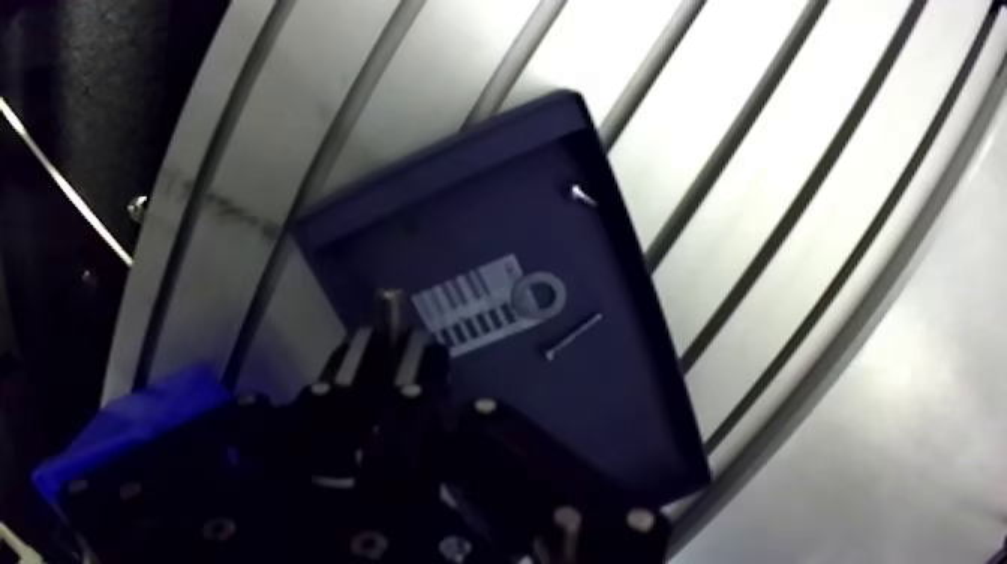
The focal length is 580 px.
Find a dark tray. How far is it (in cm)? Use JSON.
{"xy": [463, 219], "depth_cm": 24.4}
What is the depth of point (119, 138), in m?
1.15
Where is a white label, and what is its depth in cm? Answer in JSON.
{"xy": [469, 318], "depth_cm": 26.1}
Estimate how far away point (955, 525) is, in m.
0.34
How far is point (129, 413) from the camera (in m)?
0.24
